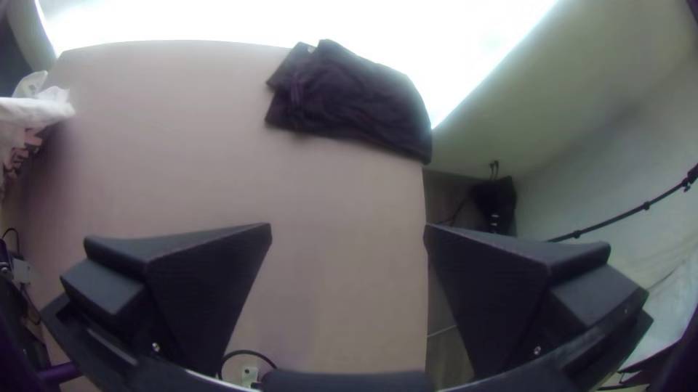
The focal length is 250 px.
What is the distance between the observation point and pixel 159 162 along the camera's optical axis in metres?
0.35

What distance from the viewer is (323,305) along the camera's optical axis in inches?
13.55

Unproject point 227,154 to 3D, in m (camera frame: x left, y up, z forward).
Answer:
(0.213, 0.021, 0.397)

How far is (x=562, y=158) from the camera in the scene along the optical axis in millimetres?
1104

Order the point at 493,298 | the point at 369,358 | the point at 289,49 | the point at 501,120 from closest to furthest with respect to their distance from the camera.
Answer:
1. the point at 493,298
2. the point at 369,358
3. the point at 289,49
4. the point at 501,120

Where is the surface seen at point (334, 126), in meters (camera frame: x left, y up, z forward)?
(0.028, 0.073, 0.456)

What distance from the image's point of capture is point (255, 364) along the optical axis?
0.27 metres

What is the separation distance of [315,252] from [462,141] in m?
0.98

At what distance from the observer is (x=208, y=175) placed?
374 mm

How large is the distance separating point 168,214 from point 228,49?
0.39 metres

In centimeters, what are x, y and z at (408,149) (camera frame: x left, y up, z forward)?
(-11.6, 3.4, 48.7)

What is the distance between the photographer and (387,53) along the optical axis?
0.69 metres

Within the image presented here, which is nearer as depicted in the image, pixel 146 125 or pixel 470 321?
pixel 470 321

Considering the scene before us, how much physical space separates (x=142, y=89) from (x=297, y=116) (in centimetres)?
37.4

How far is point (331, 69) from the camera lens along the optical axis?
1.619 ft

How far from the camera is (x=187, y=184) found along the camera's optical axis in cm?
35.5

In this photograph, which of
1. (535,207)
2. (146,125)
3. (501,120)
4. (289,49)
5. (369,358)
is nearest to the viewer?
(369,358)

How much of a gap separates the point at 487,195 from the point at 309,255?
147.3cm

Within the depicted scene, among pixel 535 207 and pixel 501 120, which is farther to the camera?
pixel 535 207

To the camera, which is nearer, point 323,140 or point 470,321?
point 470,321

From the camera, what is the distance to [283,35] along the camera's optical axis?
0.56 meters

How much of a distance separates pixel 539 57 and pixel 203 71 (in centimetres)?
96.7

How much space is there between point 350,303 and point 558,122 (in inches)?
46.50
